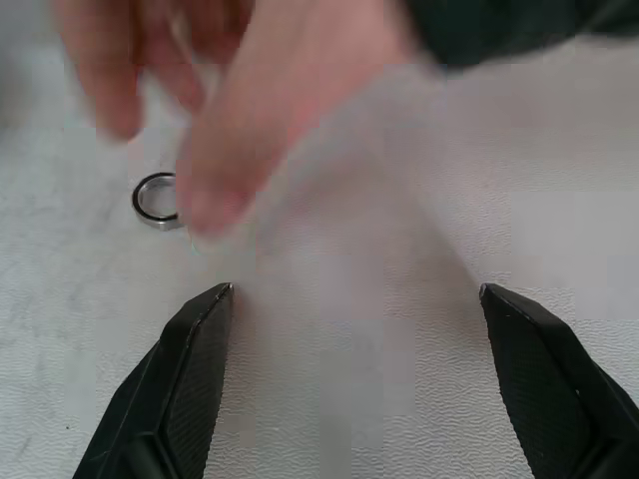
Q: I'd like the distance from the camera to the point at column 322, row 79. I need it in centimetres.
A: 6.9
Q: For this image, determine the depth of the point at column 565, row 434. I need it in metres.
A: 0.068
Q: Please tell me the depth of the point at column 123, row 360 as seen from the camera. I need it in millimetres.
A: 100
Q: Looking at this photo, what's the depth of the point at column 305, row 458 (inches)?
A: 3.6
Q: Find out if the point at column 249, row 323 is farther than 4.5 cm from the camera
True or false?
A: True.
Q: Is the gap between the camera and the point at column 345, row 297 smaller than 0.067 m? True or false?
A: False.
